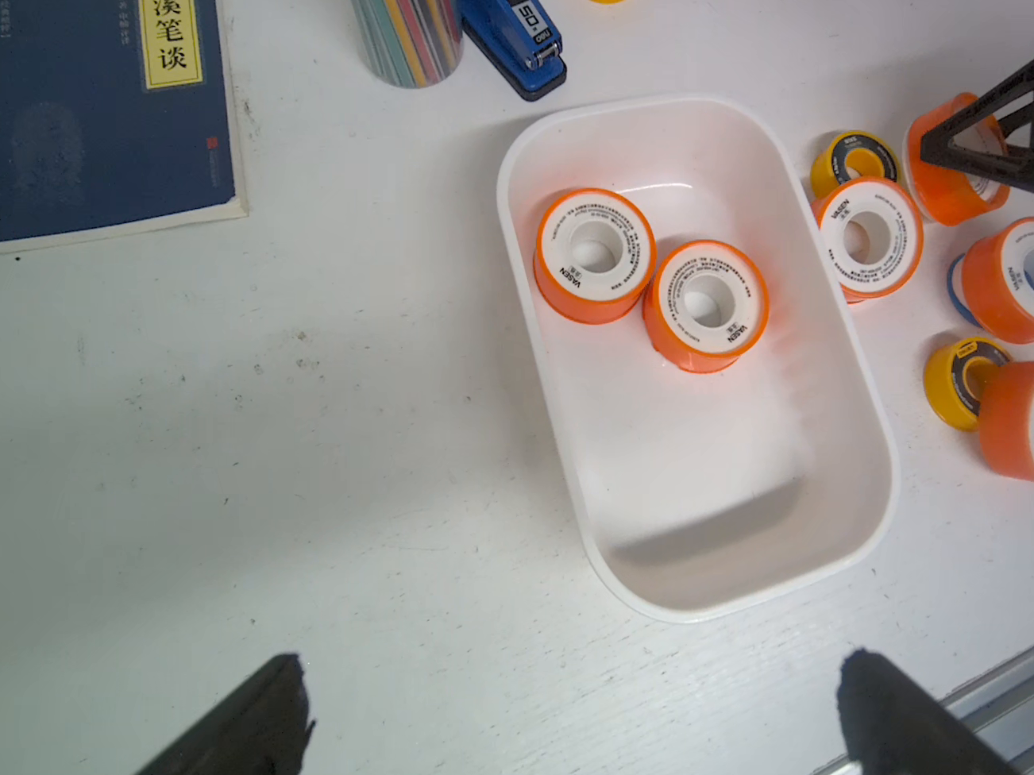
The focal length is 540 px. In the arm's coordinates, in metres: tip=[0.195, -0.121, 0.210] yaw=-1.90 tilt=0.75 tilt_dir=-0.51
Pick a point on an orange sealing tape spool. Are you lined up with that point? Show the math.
Orange sealing tape spool: pixel (596, 248)
Where the gripper would land if lowered straight down: (531, 582)
Error right in the image ≈ 0.033 m
Error up in the image ≈ 0.177 m
Image right, in the arm's axes = (cos(yaw), sin(yaw)) = (cos(-1.90), sin(-1.90)) = (-0.323, -0.946)
Image up, in the arm's axes = (-sin(yaw), cos(yaw)) = (0.946, -0.323)
Move = error right · image right + error up · image up = 0.033 · (-0.323, -0.946) + 0.177 · (0.946, -0.323) = (0.157, -0.088) m
Target = tip + move = (0.195, -0.121) + (0.157, -0.088) = (0.352, -0.209) m
Distance to move = √(0.157² + (-0.088)²) = 0.180 m
Lined up (within 0.02 m)? 0.180 ≥ 0.02, so no
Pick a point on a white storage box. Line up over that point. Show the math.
White storage box: pixel (734, 473)
Where the gripper would land if lowered straight down: (531, 582)
Error right in the image ≈ 0.118 m
Error up in the image ≈ 0.055 m
Image right, in the arm's axes = (cos(yaw), sin(yaw)) = (cos(-1.90), sin(-1.90)) = (-0.323, -0.946)
Image up, in the arm's axes = (-sin(yaw), cos(yaw)) = (0.946, -0.323)
Move = error right · image right + error up · image up = 0.118 · (-0.323, -0.946) + 0.055 · (0.946, -0.323) = (0.014, -0.129) m
Target = tip + move = (0.195, -0.121) + (0.014, -0.129) = (0.209, -0.250) m
Distance to move = √(0.014² + (-0.129)²) = 0.130 m
Lined up before the move (within 0.02 m)? 0.130 ≥ 0.02, so no
